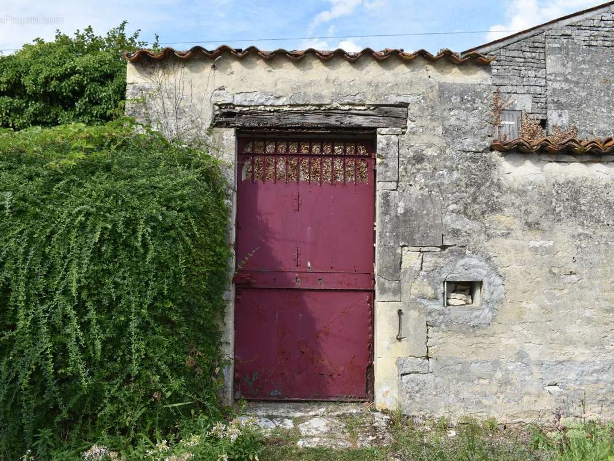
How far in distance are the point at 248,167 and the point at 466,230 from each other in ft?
6.42

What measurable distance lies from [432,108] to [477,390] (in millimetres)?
2374

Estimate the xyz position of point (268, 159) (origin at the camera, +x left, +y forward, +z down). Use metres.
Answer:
(0.34, 4.40, -0.63)

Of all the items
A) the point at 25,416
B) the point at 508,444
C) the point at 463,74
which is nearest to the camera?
the point at 25,416

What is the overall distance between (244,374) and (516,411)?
7.49 feet

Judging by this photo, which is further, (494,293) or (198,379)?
(494,293)

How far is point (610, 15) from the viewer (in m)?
9.15

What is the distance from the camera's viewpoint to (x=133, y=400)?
3.19 meters

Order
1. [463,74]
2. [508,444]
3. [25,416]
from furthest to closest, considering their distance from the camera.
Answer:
[463,74] → [508,444] → [25,416]

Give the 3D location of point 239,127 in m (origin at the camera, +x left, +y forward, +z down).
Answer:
(0.58, 4.19, -0.88)

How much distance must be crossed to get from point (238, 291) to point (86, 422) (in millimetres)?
1550

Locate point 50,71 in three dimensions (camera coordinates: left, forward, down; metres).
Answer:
(4.92, 9.49, -3.06)

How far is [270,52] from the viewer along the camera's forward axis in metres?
4.15

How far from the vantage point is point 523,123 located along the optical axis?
9.11 metres

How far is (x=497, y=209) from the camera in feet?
13.6

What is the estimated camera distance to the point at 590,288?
4.11m

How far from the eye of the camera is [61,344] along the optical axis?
10.1 ft

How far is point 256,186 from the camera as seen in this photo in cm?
436

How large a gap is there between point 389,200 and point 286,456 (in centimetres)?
212

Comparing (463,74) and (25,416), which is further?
(463,74)

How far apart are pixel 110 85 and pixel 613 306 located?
29.9 feet

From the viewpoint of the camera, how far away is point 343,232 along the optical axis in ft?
14.3

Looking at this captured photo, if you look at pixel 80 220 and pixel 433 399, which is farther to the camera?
pixel 433 399
